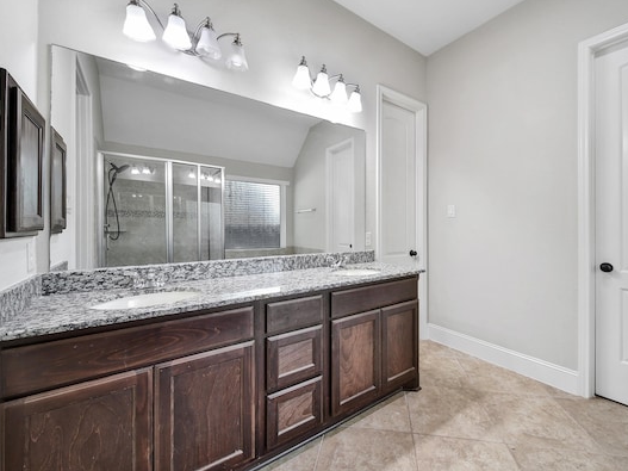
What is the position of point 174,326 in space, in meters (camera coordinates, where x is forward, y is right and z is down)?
(1.20, -0.51, 0.34)

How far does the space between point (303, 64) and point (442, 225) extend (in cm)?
188

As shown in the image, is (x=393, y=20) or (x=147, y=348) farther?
(x=393, y=20)

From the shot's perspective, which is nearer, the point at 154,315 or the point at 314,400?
the point at 154,315

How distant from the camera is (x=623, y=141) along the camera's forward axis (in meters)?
1.78

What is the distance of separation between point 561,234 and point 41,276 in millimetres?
2966

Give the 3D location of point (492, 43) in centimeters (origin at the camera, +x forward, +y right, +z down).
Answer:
(244, 149, -160)

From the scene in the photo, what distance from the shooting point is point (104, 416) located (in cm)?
109

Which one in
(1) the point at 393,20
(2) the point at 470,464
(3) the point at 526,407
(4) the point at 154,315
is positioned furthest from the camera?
(1) the point at 393,20

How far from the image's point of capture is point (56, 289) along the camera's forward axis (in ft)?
4.76

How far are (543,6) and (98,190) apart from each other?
10.3 feet

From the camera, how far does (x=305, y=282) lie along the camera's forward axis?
5.57 ft

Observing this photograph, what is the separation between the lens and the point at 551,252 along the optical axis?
211 cm

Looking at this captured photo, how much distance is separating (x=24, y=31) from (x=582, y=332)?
10.8 ft

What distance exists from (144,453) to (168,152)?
1.39m

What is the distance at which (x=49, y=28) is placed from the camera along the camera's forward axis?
1.44 m

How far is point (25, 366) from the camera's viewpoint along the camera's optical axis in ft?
3.21

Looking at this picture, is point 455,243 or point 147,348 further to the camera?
point 455,243

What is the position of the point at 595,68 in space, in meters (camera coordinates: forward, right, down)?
(1.90, 1.87, -1.11)

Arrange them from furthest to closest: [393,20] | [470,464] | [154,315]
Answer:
[393,20] → [470,464] → [154,315]

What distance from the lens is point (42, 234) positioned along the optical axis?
55.1 inches

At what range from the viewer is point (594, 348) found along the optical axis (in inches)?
76.7

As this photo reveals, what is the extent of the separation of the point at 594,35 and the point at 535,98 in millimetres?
452
